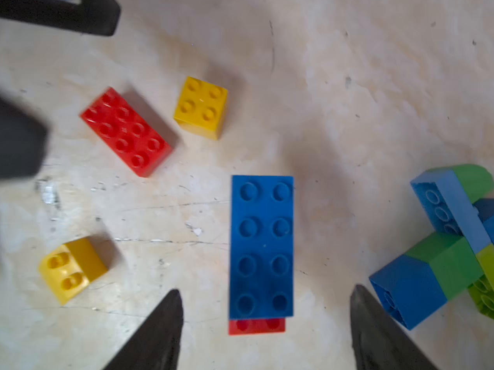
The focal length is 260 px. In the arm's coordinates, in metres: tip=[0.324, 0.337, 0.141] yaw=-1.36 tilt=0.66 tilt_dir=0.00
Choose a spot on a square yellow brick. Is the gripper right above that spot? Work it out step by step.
Square yellow brick: at (201, 106)
Where the gripper would land: (253, 285)
Offset right in the image ~ -0.032 m
Offset up in the image ~ 0.102 m
Image right, in the arm's axes = (cos(yaw), sin(yaw)) = (cos(-1.36), sin(-1.36)) = (0.209, -0.978)
Image up, in the arm's axes = (-sin(yaw), cos(yaw)) = (0.978, 0.209)
Move = offset right * image right + offset up * image up = -0.032 * (0.209, -0.978) + 0.102 * (0.978, 0.209) = (0.093, 0.053) m
Target = tip + move = (0.324, 0.337) + (0.093, 0.053) = (0.417, 0.390) m
Length of the move = sqrt(0.093**2 + 0.053**2) = 0.107 m
Lined up (within 0.02 m)? 0.107 >= 0.02, so no
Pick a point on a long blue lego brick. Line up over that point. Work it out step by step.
Long blue lego brick: at (261, 244)
Where the gripper would land: (253, 285)
Offset right in the image ~ 0.004 m
Offset up in the image ~ 0.018 m
Image right, in the arm's axes = (cos(yaw), sin(yaw)) = (cos(-1.36), sin(-1.36)) = (0.209, -0.978)
Image up, in the arm's axes = (-sin(yaw), cos(yaw)) = (0.978, 0.209)
Move = offset right * image right + offset up * image up = 0.004 * (0.209, -0.978) + 0.018 * (0.978, 0.209) = (0.018, 0.000) m
Target = tip + move = (0.324, 0.337) + (0.018, 0.000) = (0.342, 0.337) m
Length of the move = sqrt(0.018**2 + 0.000**2) = 0.018 m
Lined up before moving (within 0.02 m)? 0.018 < 0.02, so yes
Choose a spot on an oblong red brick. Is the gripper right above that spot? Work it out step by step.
Oblong red brick: at (126, 131)
Where the gripper would land: (253, 285)
Offset right in the image ~ -0.090 m
Offset up in the image ~ 0.087 m
Image right, in the arm's axes = (cos(yaw), sin(yaw)) = (cos(-1.36), sin(-1.36)) = (0.209, -0.978)
Image up, in the arm's axes = (-sin(yaw), cos(yaw)) = (0.978, 0.209)
Move = offset right * image right + offset up * image up = -0.090 * (0.209, -0.978) + 0.087 * (0.978, 0.209) = (0.066, 0.106) m
Target = tip + move = (0.324, 0.337) + (0.066, 0.106) = (0.390, 0.443) m
Length of the move = sqrt(0.066**2 + 0.106**2) = 0.125 m
Lined up (within 0.02 m)? 0.125 >= 0.02, so no
